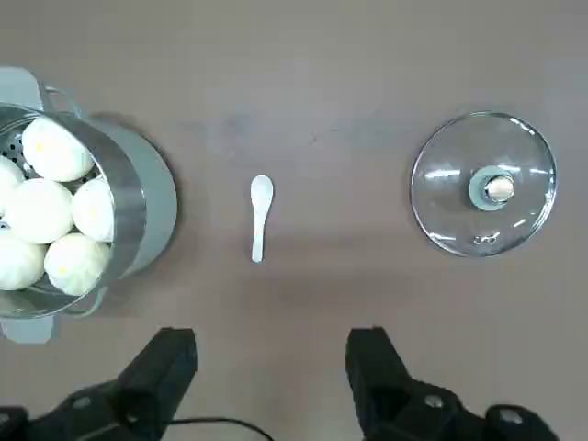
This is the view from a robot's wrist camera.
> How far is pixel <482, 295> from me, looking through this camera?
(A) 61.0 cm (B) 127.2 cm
A
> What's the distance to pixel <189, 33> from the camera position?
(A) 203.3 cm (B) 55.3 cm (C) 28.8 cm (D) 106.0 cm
B
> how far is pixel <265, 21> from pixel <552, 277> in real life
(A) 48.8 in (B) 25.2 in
B
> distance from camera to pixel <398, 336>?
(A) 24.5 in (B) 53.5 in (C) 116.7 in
A
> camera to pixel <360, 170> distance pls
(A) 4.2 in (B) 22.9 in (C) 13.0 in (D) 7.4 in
B
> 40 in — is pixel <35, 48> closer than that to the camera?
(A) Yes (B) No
A
